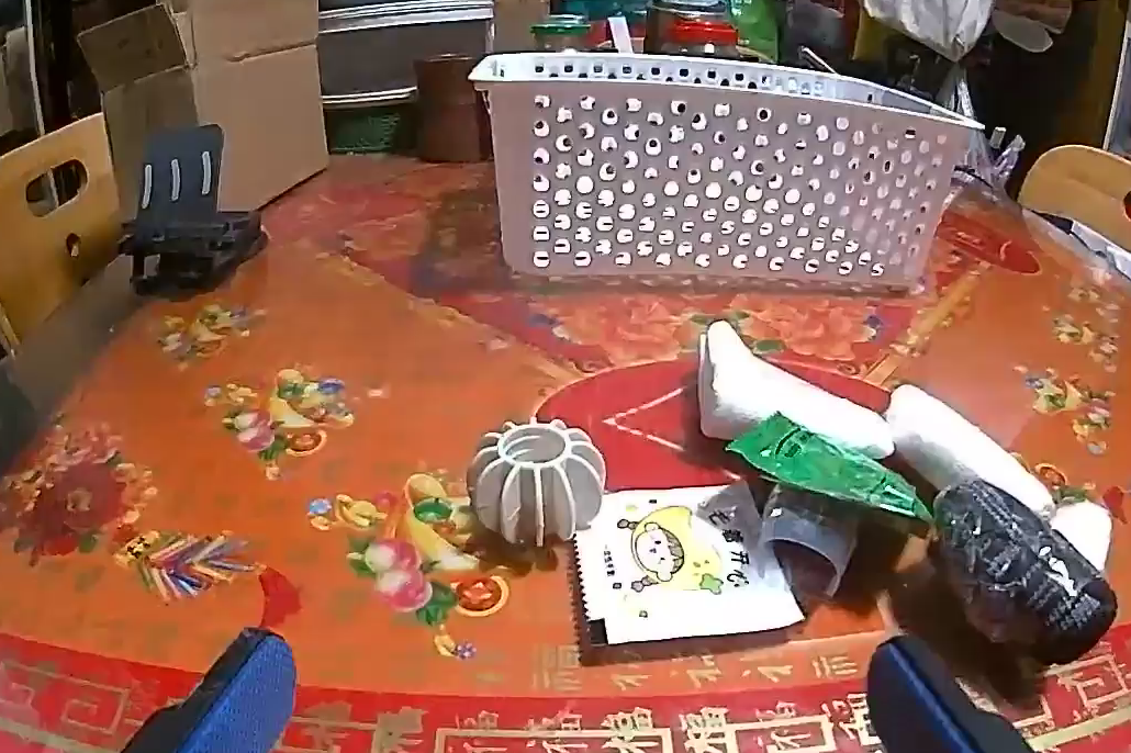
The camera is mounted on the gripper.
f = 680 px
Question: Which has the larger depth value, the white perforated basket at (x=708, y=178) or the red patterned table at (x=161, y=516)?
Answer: white perforated basket

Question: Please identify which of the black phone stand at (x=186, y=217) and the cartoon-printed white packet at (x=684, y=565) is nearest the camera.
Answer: cartoon-printed white packet

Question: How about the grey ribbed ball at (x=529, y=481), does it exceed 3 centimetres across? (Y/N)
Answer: Y

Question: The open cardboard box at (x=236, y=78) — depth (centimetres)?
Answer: 43.6

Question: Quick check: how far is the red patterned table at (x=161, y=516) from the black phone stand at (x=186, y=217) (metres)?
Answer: 0.252

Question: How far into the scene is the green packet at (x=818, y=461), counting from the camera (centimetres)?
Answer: 21.5

